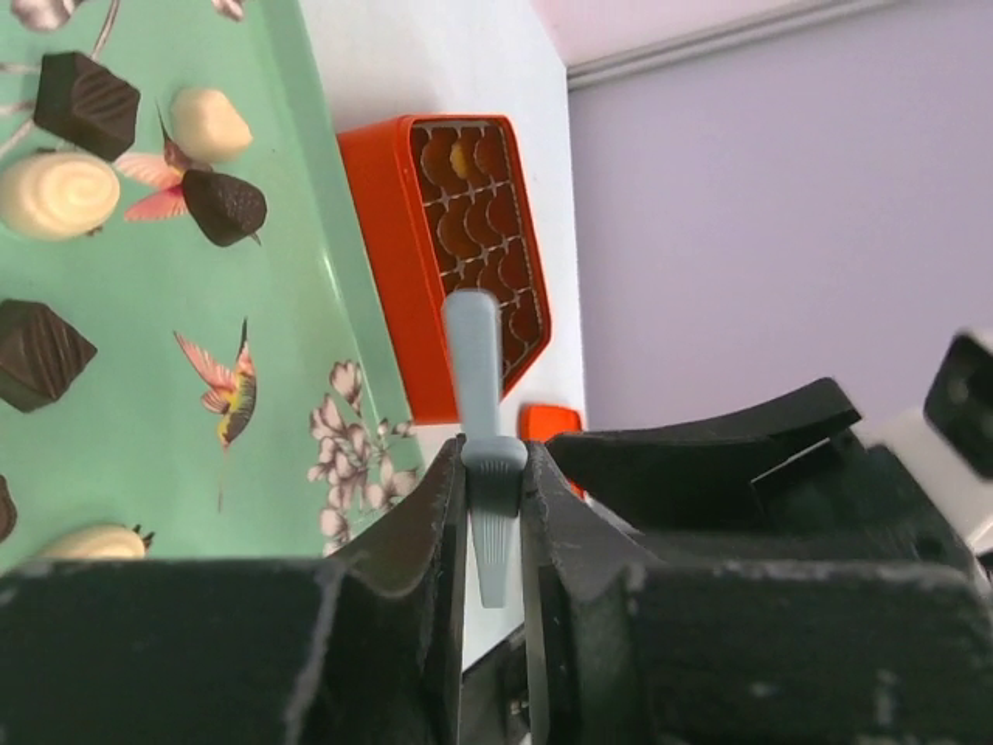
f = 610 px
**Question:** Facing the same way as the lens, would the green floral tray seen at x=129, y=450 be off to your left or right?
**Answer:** left

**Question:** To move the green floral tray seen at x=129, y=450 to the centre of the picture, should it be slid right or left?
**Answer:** right

